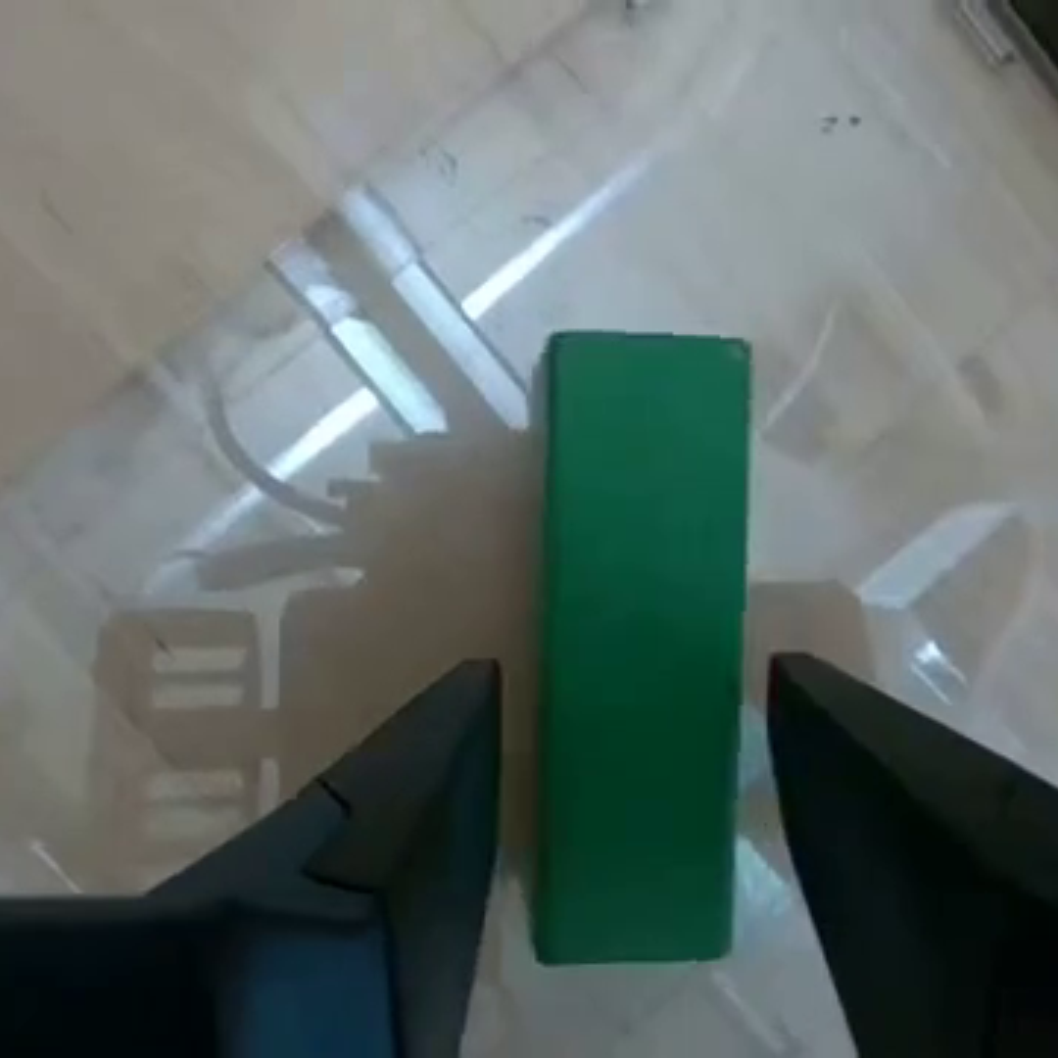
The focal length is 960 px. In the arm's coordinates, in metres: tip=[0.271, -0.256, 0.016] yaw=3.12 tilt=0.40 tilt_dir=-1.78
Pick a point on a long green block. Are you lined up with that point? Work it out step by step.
Long green block: pixel (642, 592)
Spot straight below the gripper: (632, 693)
Offset right in the picture ≈ 0.001 m
Offset up in the picture ≈ 0.011 m
Picture right, in the arm's axes = (cos(yaw), sin(yaw)) = (cos(3.12), sin(3.12)) = (-1.000, 0.022)
Picture up, in the arm's axes = (-sin(yaw), cos(yaw)) = (-0.022, -1.000)
Move = offset right × picture right + offset up × picture up = 0.001 × (-1.000, 0.022) + 0.011 × (-0.022, -1.000) = (-0.001, -0.011) m
Goal = tip + move = (0.271, -0.256) + (-0.001, -0.011) = (0.270, -0.267) m
Distance to move = √((-0.001)² + (-0.011)²) = 0.011 m
Lined up (within 0.02 m)? 0.011 < 0.02, so yes
